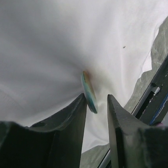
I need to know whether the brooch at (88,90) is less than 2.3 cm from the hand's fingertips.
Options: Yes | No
Yes

